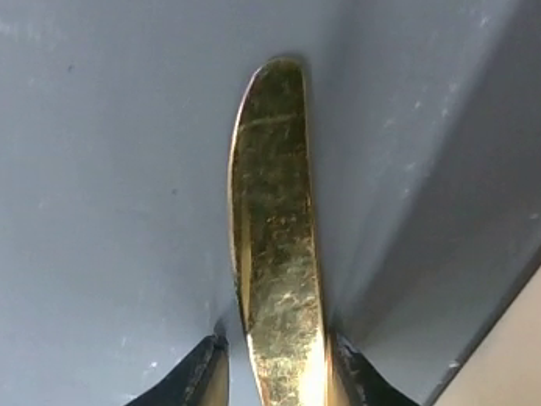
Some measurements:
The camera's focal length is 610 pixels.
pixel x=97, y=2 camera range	10.4 cm.
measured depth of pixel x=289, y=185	11.9 cm.
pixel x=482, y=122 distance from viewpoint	11.2 cm.
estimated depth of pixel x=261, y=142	11.5 cm.
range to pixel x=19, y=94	11.3 cm.
